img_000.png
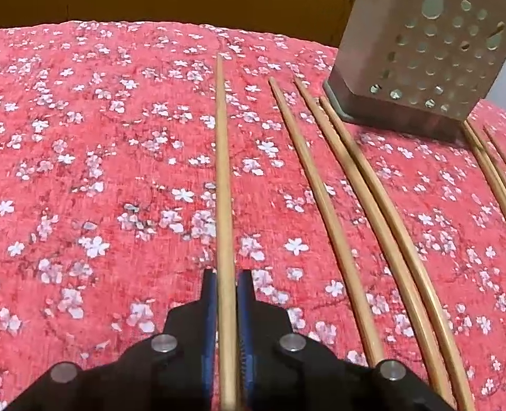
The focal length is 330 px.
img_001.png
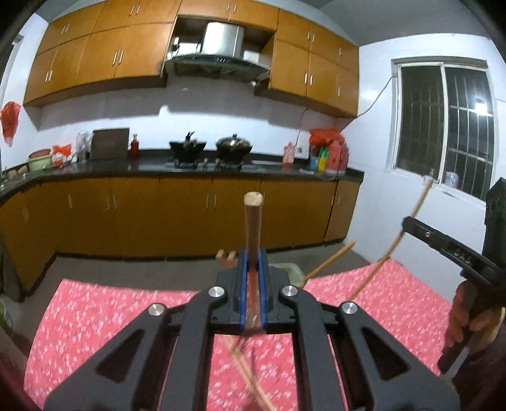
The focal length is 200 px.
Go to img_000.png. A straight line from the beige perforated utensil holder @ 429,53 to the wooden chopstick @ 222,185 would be 17cm long.
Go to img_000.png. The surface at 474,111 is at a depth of 33cm.
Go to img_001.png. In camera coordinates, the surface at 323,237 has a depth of 194cm.
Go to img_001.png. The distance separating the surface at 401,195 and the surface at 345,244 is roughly 92cm.
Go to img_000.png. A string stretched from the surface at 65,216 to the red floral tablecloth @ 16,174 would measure 5cm.
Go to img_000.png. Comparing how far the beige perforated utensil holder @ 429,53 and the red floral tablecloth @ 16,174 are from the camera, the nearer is the red floral tablecloth.
